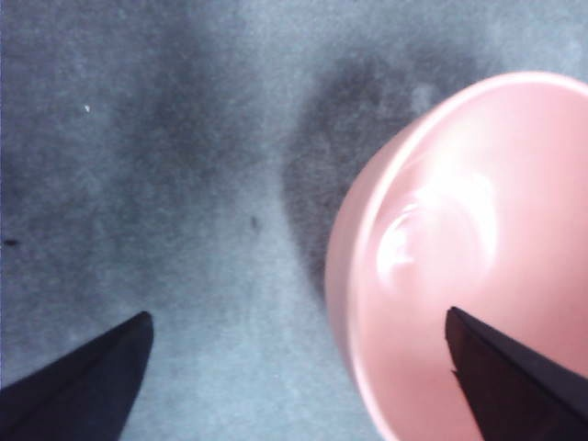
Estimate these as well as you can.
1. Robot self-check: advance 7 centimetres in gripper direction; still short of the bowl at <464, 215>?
No.
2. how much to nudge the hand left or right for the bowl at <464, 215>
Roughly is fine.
6 centimetres to the right.
